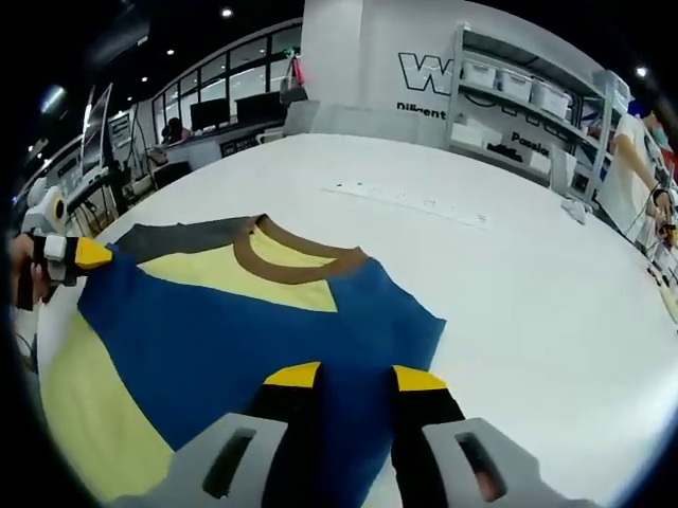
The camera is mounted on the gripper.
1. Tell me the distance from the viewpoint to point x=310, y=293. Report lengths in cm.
16.4 centimetres from the camera.
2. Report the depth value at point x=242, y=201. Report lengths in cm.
29.8 centimetres or so.
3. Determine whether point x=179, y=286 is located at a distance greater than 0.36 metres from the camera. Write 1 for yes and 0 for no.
0
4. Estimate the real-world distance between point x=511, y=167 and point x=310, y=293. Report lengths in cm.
The distance is about 233.3 centimetres.
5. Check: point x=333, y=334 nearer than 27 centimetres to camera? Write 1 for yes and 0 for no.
1
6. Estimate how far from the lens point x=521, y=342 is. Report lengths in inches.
Point x=521, y=342 sits about 5.2 inches away.
